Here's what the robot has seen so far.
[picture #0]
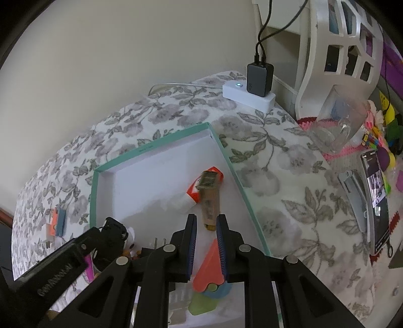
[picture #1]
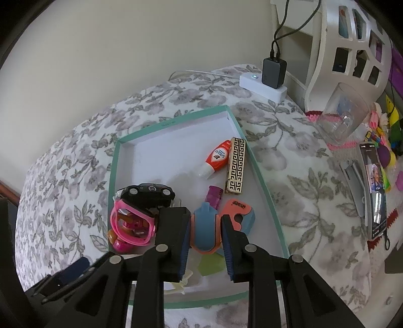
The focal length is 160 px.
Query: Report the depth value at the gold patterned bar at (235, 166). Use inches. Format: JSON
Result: {"answer_in": 8.2}
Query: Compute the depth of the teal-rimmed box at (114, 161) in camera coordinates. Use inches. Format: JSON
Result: {"answer_in": 10.1}
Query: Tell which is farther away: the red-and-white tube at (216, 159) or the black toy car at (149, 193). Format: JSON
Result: {"answer": "red-and-white tube"}
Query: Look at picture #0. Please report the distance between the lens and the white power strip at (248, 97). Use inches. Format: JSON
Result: {"answer_in": 11.2}
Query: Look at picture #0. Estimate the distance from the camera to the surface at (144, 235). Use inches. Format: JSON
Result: {"answer_in": 7.9}
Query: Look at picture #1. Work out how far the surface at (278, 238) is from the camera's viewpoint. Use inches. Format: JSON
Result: {"answer_in": 6.9}
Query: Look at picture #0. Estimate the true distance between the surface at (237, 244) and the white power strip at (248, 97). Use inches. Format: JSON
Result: {"answer_in": 11.7}
